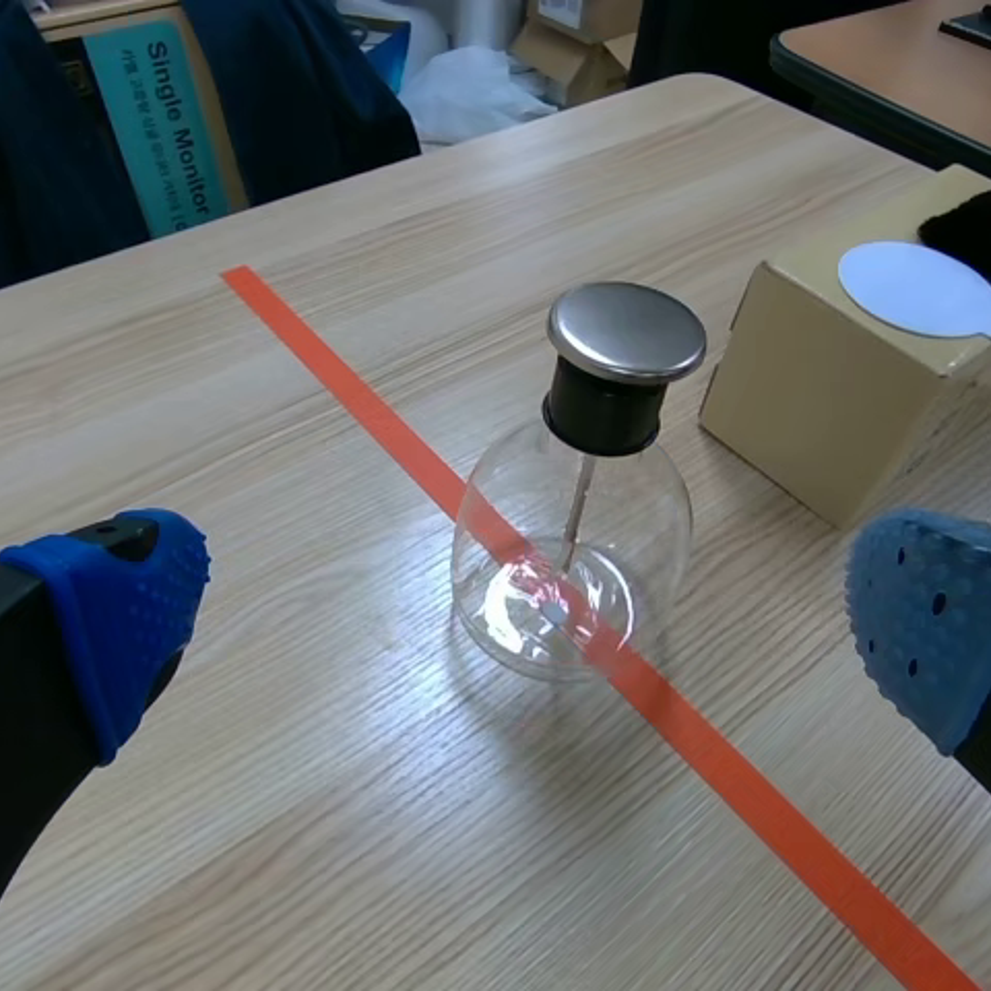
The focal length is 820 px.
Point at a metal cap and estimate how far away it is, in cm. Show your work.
Pixel: (620, 331)
Opposite edges: (548, 333), (705, 333)
Size in the image = 705 − 548 = 157 px
True size ≈ 4.8 cm
Depth = focal length × true size / size in the image = 820 × 4.8 / 157 = 25.1 cm
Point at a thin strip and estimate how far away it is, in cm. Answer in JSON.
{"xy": [897, 940], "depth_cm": 28.0}
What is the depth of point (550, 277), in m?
0.527
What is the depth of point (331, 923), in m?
0.277
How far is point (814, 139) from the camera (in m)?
0.676
